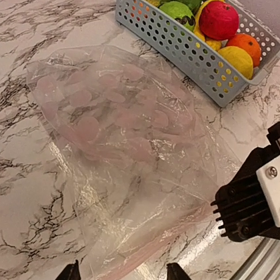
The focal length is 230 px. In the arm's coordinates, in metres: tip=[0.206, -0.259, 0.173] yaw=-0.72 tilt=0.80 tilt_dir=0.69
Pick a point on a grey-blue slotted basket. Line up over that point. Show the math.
Grey-blue slotted basket: at (183, 49)
Spot straight below the gripper: (102, 251)
Gap right in the picture ≈ 0.119 m
Gap up in the picture ≈ 0.284 m
Picture right, in the arm's axes = (cos(yaw), sin(yaw)) = (cos(-0.72), sin(-0.72)) = (0.752, -0.659)
Picture up, in the arm's axes = (-sin(yaw), cos(yaw)) = (0.659, 0.752)
Move = gap right * picture right + gap up * picture up = 0.119 * (0.752, -0.659) + 0.284 * (0.659, 0.752) = (0.277, 0.135) m
New position = tip + move = (0.206, -0.259) + (0.277, 0.135) = (0.483, -0.124) m
Distance to move = sqrt(0.277^2 + 0.135^2) = 0.308 m
Lined up already (within 0.02 m)? 0.308 >= 0.02, so no
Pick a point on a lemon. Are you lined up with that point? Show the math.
Lemon: at (235, 59)
Spot straight below the gripper: (102, 251)
Gap right in the picture ≈ 0.200 m
Gap up in the picture ≈ 0.265 m
Picture right, in the arm's axes = (cos(yaw), sin(yaw)) = (cos(-0.72), sin(-0.72)) = (0.752, -0.659)
Picture up, in the arm's axes = (-sin(yaw), cos(yaw)) = (0.659, 0.752)
Move = gap right * picture right + gap up * picture up = 0.200 * (0.752, -0.659) + 0.265 * (0.659, 0.752) = (0.325, 0.067) m
New position = tip + move = (0.206, -0.259) + (0.325, 0.067) = (0.531, -0.192) m
Distance to move = sqrt(0.325^2 + 0.067^2) = 0.332 m
Lined up (within 0.02 m)? 0.332 >= 0.02, so no
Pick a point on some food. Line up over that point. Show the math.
Food: at (218, 20)
Spot straight below the gripper: (102, 251)
Gap right in the picture ≈ 0.186 m
Gap up in the picture ≈ 0.345 m
Picture right, in the arm's axes = (cos(yaw), sin(yaw)) = (cos(-0.72), sin(-0.72)) = (0.752, -0.659)
Picture up, in the arm's axes = (-sin(yaw), cos(yaw)) = (0.659, 0.752)
Move = gap right * picture right + gap up * picture up = 0.186 * (0.752, -0.659) + 0.345 * (0.659, 0.752) = (0.367, 0.137) m
New position = tip + move = (0.206, -0.259) + (0.367, 0.137) = (0.573, -0.122) m
Distance to move = sqrt(0.367^2 + 0.137^2) = 0.392 m
Lined up already (within 0.02 m)? 0.392 >= 0.02, so no
